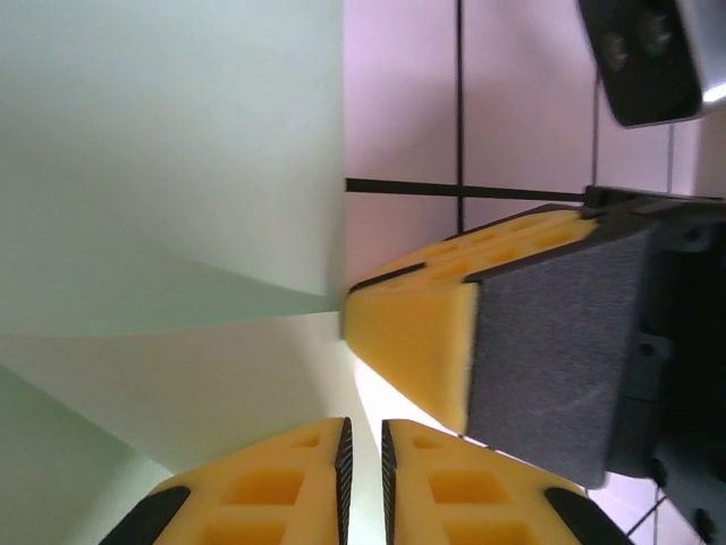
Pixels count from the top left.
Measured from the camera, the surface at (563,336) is 92mm away.
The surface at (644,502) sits 286mm from the camera.
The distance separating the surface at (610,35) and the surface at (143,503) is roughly 147mm.
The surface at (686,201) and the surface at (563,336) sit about 44mm from each other.
